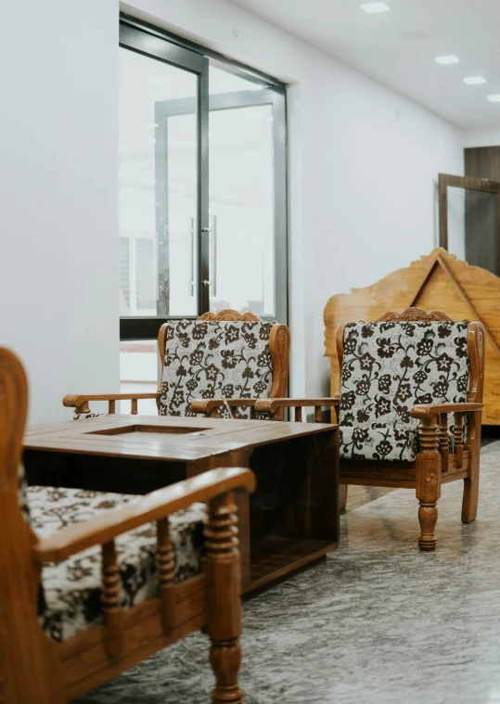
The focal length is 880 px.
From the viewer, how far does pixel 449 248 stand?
10469 mm

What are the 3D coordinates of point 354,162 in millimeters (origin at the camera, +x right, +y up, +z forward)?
(970, 1751, 8188)

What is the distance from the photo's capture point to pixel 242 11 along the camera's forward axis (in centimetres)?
645

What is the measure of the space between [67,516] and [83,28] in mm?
3490

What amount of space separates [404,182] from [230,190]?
2664mm

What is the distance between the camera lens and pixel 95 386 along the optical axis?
4.89 metres

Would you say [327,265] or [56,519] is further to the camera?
[327,265]

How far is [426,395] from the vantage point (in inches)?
164

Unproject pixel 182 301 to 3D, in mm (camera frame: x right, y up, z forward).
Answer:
(-467, 346, 6105)

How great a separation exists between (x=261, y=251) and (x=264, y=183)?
22.7 inches

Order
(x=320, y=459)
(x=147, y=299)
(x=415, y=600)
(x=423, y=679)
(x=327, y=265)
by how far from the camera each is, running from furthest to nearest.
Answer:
(x=327, y=265)
(x=147, y=299)
(x=320, y=459)
(x=415, y=600)
(x=423, y=679)

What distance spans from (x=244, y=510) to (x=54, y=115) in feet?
8.76

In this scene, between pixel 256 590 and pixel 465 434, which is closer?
pixel 256 590

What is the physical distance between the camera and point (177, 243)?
19.9 ft

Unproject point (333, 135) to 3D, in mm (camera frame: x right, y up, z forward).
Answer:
(732, 1896, 7762)

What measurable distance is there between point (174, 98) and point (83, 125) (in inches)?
54.3

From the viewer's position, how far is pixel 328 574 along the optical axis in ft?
11.2

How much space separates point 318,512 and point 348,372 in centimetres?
93

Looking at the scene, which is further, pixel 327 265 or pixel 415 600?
pixel 327 265

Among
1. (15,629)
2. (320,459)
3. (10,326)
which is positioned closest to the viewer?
(15,629)

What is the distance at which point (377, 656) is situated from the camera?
258 cm

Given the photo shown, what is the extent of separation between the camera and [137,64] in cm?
568

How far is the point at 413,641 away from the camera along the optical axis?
2.70 metres
